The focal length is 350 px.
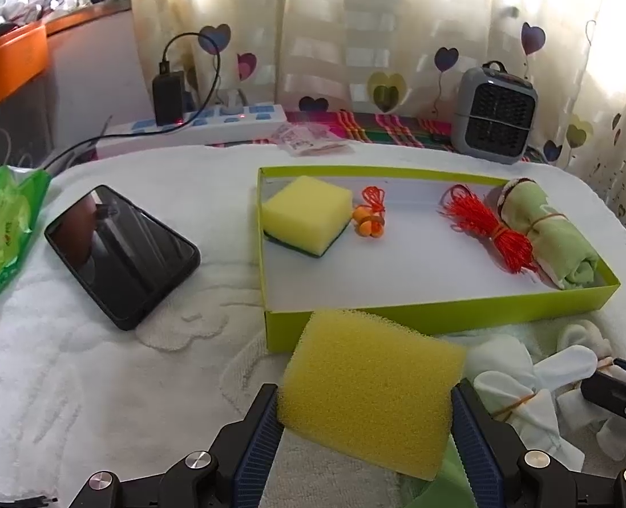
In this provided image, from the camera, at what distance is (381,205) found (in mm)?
267

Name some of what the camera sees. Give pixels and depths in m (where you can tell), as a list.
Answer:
- loose cable (31, 503)
- power strip (198, 126): 0.410 m
- black phone (121, 255): 0.228 m
- rolled green towel (552, 235): 0.238 m
- lime green tray (440, 306): 0.179 m
- grey heater (492, 115): 0.408 m

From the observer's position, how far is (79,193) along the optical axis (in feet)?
0.981

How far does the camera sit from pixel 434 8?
16.17 inches

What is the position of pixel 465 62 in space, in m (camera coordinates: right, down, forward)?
(0.228, -0.318, 0.468)

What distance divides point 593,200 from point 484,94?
0.735 feet

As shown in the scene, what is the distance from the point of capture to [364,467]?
0.144 meters

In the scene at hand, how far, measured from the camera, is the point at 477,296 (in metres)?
0.227

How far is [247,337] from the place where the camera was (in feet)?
0.650

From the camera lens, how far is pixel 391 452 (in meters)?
0.096

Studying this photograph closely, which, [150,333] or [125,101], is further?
[125,101]

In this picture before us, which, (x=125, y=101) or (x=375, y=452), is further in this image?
(x=125, y=101)

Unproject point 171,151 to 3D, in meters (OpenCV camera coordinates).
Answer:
(-0.163, -0.119, 0.369)

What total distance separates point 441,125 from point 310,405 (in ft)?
1.833

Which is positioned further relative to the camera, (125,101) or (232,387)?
(125,101)

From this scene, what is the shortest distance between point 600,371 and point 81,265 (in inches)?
14.11

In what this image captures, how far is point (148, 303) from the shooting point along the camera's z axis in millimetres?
203

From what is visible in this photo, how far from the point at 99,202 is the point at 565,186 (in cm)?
57.1
